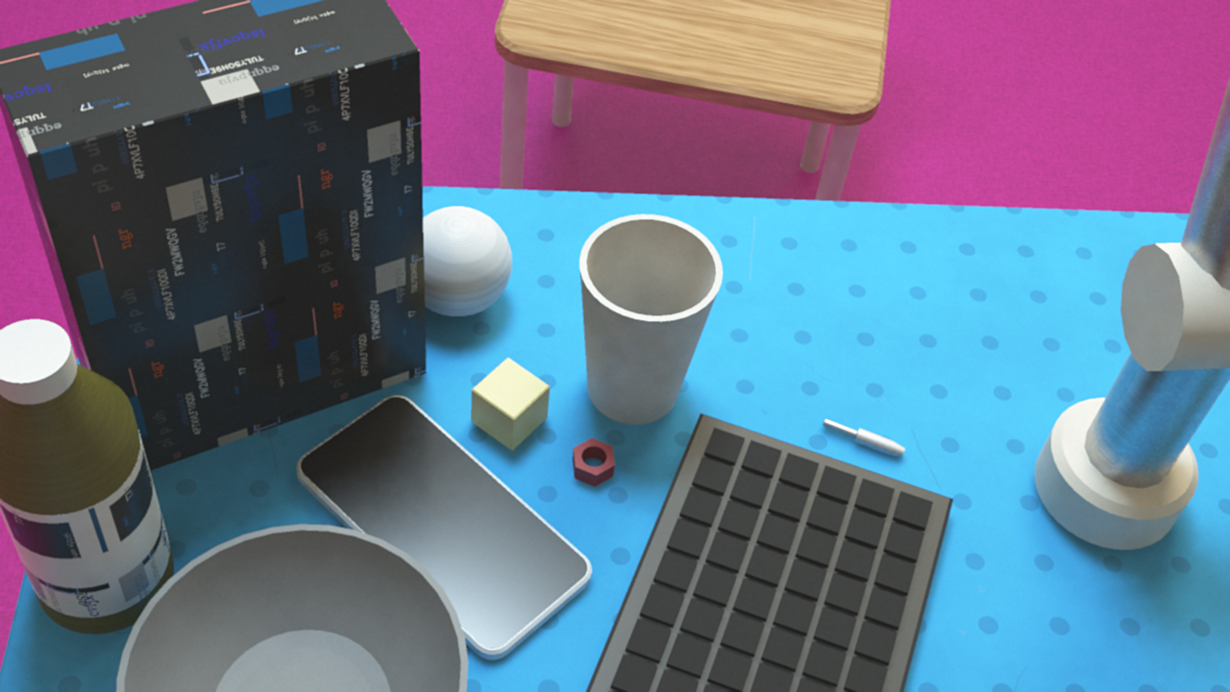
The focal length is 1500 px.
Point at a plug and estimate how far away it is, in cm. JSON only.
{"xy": [868, 439], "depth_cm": 75.5}
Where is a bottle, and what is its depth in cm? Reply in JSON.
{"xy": [76, 485], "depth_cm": 57.6}
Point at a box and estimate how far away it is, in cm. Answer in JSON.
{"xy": [230, 208], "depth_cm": 61.5}
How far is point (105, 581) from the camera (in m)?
0.630
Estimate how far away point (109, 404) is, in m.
0.585
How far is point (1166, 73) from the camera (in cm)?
246.4
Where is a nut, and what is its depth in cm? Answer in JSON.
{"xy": [597, 453], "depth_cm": 73.8}
